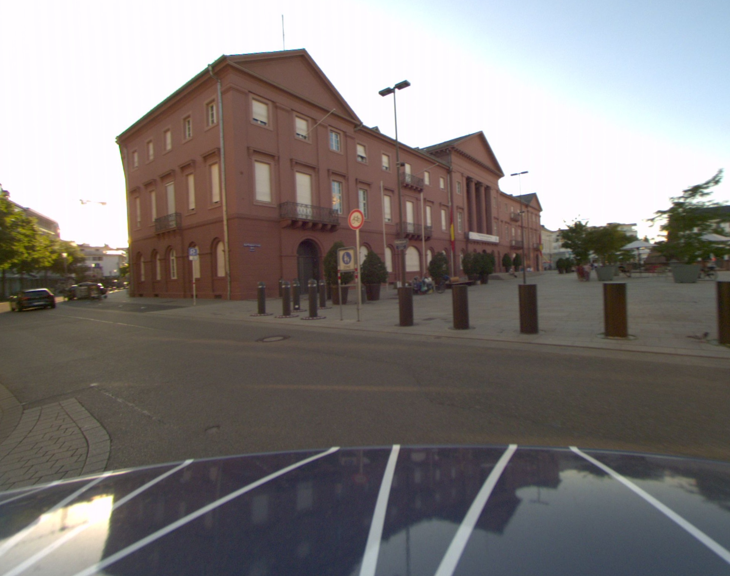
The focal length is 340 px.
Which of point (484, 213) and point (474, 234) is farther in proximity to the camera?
point (484, 213)

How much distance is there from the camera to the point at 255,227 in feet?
72.0

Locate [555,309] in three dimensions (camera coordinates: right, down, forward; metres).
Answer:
(6.68, 0.74, 11.49)

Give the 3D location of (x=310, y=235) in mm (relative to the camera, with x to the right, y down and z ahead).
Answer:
(-3722, -3763, 24987)

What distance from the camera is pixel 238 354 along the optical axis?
773 cm

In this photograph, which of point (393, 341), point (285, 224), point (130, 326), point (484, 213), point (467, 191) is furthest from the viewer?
point (467, 191)

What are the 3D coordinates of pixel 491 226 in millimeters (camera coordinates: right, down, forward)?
(20167, -9773, 52359)

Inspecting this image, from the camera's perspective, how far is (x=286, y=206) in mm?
23523

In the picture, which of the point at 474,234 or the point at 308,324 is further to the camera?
the point at 474,234

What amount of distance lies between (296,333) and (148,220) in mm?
26303

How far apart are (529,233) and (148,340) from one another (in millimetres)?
72682

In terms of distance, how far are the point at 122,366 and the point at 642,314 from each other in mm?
12770

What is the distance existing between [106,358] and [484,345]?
8.41m

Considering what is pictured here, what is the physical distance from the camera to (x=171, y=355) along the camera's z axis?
8156 mm

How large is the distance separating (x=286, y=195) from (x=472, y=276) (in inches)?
648

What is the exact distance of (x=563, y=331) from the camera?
758cm

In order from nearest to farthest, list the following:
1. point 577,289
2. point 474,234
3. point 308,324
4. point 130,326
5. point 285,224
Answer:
point 308,324
point 130,326
point 577,289
point 285,224
point 474,234

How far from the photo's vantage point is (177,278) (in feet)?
87.8

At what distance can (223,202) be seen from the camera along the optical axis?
71.5 ft

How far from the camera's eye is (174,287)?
27157 millimetres

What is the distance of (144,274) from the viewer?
31.0m

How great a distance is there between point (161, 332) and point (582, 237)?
33634mm

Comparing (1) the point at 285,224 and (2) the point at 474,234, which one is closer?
(1) the point at 285,224
